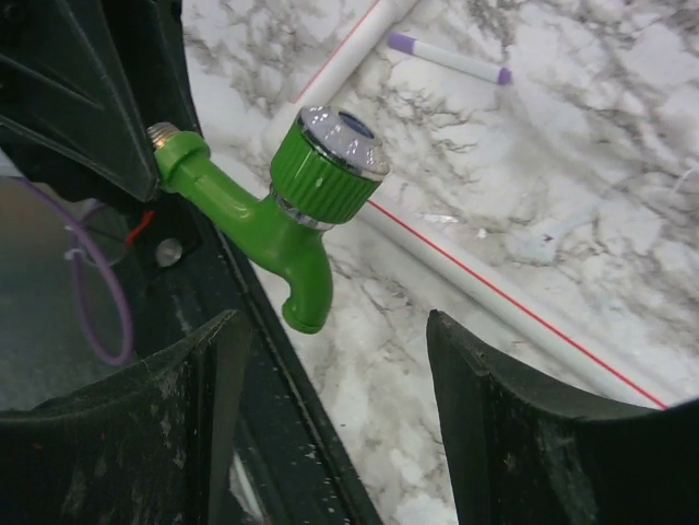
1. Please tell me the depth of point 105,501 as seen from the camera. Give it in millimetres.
67 millimetres
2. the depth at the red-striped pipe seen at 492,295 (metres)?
0.286 metres
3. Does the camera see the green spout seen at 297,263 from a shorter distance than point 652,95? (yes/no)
Yes
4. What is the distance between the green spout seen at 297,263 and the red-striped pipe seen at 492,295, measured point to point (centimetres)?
17.1 centimetres
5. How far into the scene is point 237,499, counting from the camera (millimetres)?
334 millimetres
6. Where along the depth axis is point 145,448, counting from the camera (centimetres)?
7.6 centimetres
